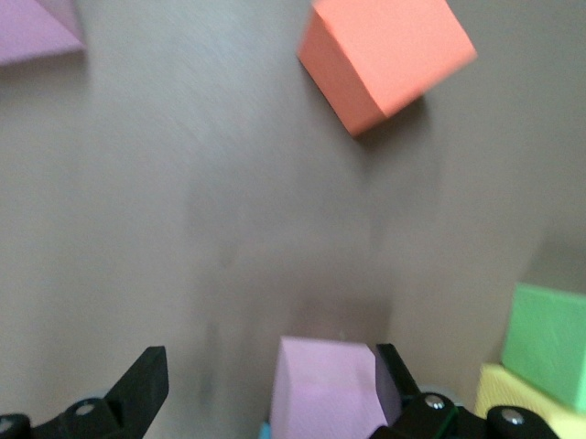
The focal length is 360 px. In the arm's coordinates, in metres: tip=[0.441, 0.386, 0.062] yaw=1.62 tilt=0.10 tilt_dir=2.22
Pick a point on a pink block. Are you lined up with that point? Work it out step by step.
Pink block: at (325, 385)
Going straight down, the gripper lands at: (269, 306)
Gap right in the image ≈ 0.027 m
Gap up in the image ≈ -0.024 m
Image right, in the arm's axes = (cos(yaw), sin(yaw)) = (cos(1.62), sin(1.62)) = (-0.049, 0.999)
Image up, in the arm's axes = (-sin(yaw), cos(yaw)) = (-0.999, -0.049)
Move = gap right * image right + gap up * image up = 0.027 * (-0.049, 0.999) + (-0.024) * (-0.999, -0.049) = (0.023, 0.028) m
Target = tip + move = (0.441, 0.386) + (0.023, 0.028) = (0.464, 0.414) m
Distance to move = sqrt(0.023^2 + 0.028^2) = 0.036 m
Lined up (within 0.02 m)? 0.036 >= 0.02, so no
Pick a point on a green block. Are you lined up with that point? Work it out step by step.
Green block: at (549, 343)
Going straight down, the gripper lands at: (269, 306)
Gap right in the image ≈ 0.173 m
Gap up in the image ≈ -0.023 m
Image right, in the arm's axes = (cos(yaw), sin(yaw)) = (cos(1.62), sin(1.62)) = (-0.049, 0.999)
Image up, in the arm's axes = (-sin(yaw), cos(yaw)) = (-0.999, -0.049)
Move = gap right * image right + gap up * image up = 0.173 * (-0.049, 0.999) + (-0.023) * (-0.999, -0.049) = (0.015, 0.174) m
Target = tip + move = (0.441, 0.386) + (0.015, 0.174) = (0.456, 0.560) m
Distance to move = sqrt(0.015^2 + 0.174^2) = 0.175 m
Lined up (within 0.02 m)? 0.175 >= 0.02, so no
